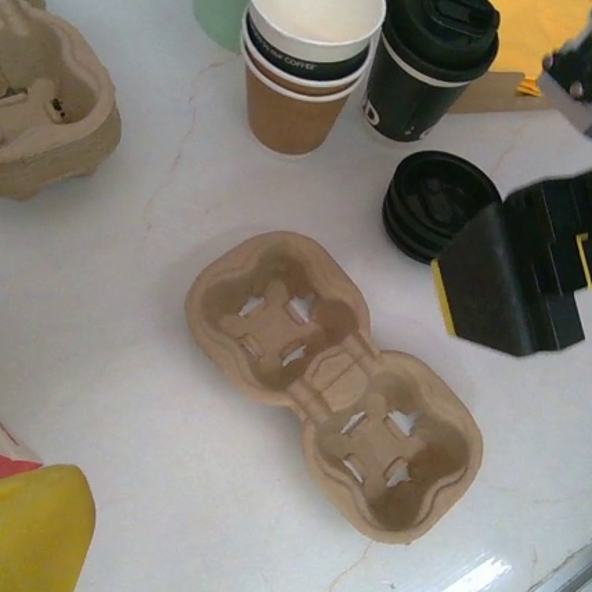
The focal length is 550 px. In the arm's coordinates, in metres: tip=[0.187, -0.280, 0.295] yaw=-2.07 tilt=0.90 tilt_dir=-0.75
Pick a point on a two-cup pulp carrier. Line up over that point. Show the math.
Two-cup pulp carrier: at (332, 381)
Spot straight below the gripper: (233, 517)
Offset right in the image ≈ 0.052 m
Offset up in the image ≈ 0.078 m
Image right, in the arm's axes = (cos(yaw), sin(yaw)) = (cos(-2.07), sin(-2.07)) = (-0.479, -0.878)
Image up, in the arm's axes = (-sin(yaw), cos(yaw)) = (0.878, -0.479)
Move = offset right * image right + offset up * image up = 0.052 * (-0.479, -0.878) + 0.078 * (0.878, -0.479) = (0.044, -0.083) m
Target = tip + move = (0.187, -0.280) + (0.044, -0.083) = (0.231, -0.363) m
Distance to move = sqrt(0.044^2 + (-0.083)^2) = 0.094 m
Lined up already (within 0.02 m)? 0.094 >= 0.02, so no
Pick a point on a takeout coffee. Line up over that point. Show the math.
Takeout coffee: at (429, 58)
Spot straight below the gripper: (233, 517)
Offset right in the image ≈ 0.100 m
Offset up in the image ≈ 0.288 m
Image right, in the arm's axes = (cos(yaw), sin(yaw)) = (cos(-2.07), sin(-2.07)) = (-0.479, -0.878)
Image up, in the arm's axes = (-sin(yaw), cos(yaw)) = (0.878, -0.479)
Move = offset right * image right + offset up * image up = 0.100 * (-0.479, -0.878) + 0.288 * (0.878, -0.479) = (0.205, -0.226) m
Target = tip + move = (0.187, -0.280) + (0.205, -0.226) = (0.392, -0.506) m
Distance to move = sqrt(0.205^2 + (-0.226)^2) = 0.305 m
Lined up already (within 0.02 m)? 0.305 >= 0.02, so no
